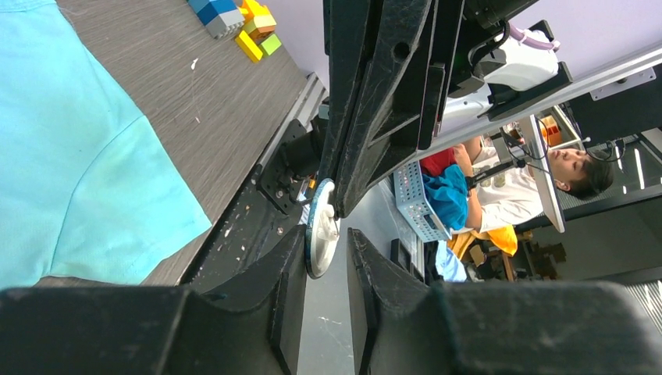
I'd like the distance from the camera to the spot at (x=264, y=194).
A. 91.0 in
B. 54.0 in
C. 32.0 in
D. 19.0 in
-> D.
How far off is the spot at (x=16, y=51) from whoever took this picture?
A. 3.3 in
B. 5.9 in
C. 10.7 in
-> C.
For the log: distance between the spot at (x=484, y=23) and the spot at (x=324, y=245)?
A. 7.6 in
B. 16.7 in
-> A.
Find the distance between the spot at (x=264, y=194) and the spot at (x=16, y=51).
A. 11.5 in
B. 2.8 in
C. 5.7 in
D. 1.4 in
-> A.
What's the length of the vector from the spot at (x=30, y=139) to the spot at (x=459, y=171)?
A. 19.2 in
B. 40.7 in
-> B.
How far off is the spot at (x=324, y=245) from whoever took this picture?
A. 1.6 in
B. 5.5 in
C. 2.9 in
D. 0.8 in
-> B.
